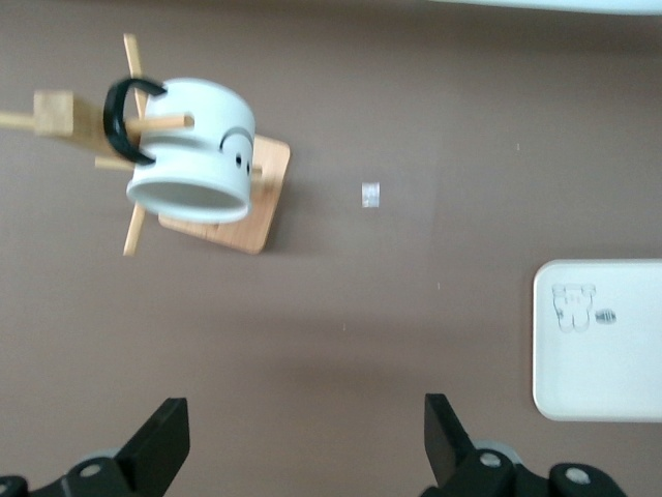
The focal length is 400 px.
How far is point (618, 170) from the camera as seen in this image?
1.803ft

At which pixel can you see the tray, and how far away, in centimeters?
(603,342), 55.4 centimeters

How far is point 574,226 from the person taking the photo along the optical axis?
1.819 feet

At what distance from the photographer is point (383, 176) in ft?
1.865

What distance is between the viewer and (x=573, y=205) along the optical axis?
1.818 ft

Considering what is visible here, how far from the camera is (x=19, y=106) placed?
0.595m

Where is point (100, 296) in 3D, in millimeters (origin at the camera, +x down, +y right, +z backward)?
(65, -348, -594)

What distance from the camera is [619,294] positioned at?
551mm

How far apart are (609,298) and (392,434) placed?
14.13 inches

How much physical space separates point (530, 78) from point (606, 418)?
0.487 metres

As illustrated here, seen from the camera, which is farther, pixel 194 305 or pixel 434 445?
pixel 194 305

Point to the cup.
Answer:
(194, 152)

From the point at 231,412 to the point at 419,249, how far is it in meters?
0.363

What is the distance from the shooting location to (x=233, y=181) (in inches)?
11.92

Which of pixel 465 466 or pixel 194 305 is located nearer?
pixel 465 466

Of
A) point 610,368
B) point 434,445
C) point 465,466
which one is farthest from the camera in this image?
point 610,368

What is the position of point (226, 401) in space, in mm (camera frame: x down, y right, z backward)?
(217, -159, -586)

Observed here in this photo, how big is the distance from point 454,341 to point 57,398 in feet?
1.961

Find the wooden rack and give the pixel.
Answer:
(251, 207)

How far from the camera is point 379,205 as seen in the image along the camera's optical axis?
1.868ft
